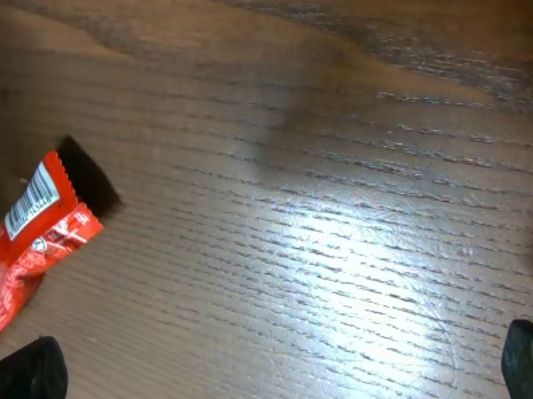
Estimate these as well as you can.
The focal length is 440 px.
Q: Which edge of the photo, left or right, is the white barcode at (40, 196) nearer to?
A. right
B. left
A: B.
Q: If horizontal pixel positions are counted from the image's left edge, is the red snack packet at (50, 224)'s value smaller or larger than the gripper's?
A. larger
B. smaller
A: B.
